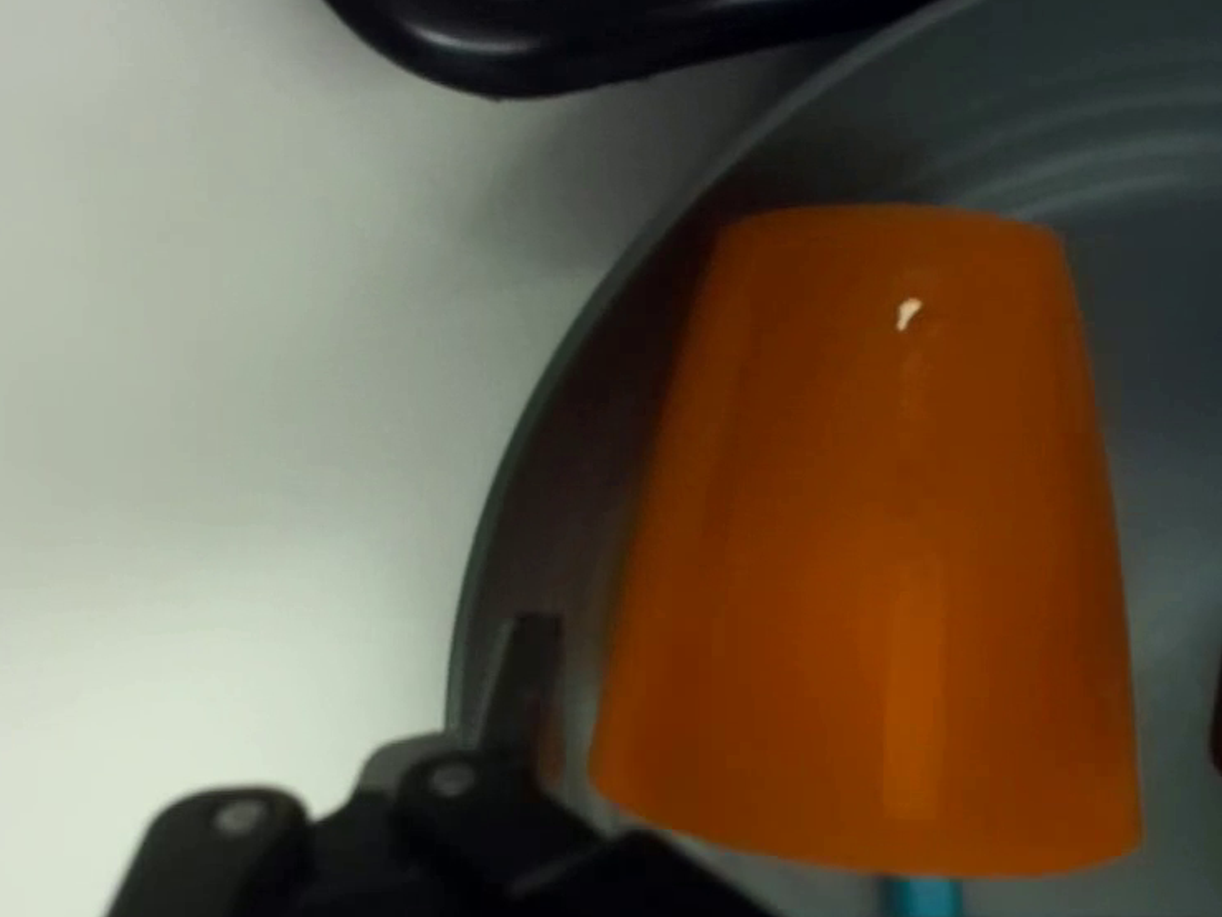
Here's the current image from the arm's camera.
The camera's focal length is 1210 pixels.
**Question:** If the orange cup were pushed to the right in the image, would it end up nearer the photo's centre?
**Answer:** no

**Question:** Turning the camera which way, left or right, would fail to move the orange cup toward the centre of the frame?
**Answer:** left

